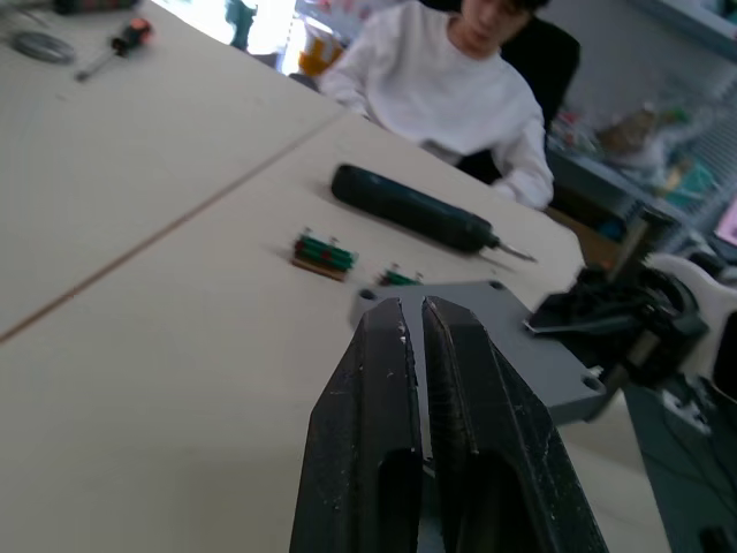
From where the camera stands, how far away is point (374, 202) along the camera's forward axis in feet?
1.410

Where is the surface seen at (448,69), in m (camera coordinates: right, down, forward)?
(0.154, -0.401, 0.883)

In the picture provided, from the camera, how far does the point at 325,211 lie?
40.5cm

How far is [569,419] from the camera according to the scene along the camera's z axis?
16.2 centimetres

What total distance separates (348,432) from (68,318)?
220mm

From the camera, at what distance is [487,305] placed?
0.618ft

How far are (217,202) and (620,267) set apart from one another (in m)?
0.277

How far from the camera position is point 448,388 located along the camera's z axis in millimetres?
68

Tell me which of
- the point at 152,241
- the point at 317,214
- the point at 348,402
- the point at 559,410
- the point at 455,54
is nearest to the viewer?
the point at 348,402

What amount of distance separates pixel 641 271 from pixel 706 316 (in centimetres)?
4.2

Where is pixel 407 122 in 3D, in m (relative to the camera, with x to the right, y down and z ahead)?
(0.074, -0.301, 0.898)

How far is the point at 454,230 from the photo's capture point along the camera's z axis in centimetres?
44.9

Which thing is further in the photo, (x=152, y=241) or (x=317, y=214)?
(x=317, y=214)

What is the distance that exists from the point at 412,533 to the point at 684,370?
0.735 feet

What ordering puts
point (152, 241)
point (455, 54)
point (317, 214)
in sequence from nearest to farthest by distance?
1. point (152, 241)
2. point (317, 214)
3. point (455, 54)

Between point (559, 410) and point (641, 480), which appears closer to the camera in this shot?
point (559, 410)

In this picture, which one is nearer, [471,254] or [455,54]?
[471,254]

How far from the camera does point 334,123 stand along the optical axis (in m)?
0.580

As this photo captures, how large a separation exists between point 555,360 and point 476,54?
852 millimetres

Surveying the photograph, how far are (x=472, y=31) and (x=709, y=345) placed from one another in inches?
31.42

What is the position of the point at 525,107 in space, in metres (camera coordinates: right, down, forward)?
(0.313, -0.336, 0.908)

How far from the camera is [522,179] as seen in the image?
85.9 centimetres

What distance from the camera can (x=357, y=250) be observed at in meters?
0.378
